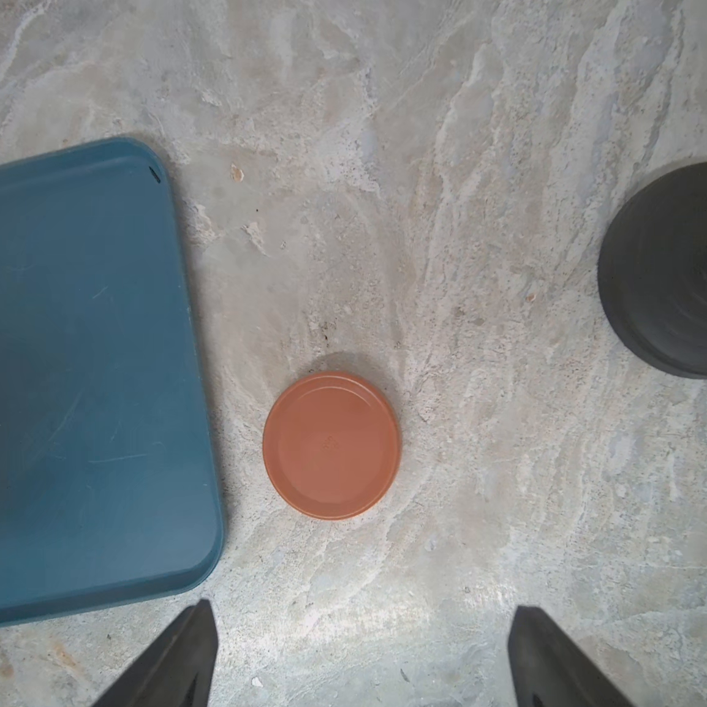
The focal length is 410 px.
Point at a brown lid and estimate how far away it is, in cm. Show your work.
Location: (332, 430)
Opposite edges: (263, 445), (400, 445)
Span in the image = 400 − 263 = 137 px
Real span ≈ 8.1 cm
Depth = focal length × real span / span in the image = 410 × 8.1 / 137 = 24.2 cm
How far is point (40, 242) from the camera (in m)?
0.275
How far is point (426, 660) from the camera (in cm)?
25.2
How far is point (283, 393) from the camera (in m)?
0.264
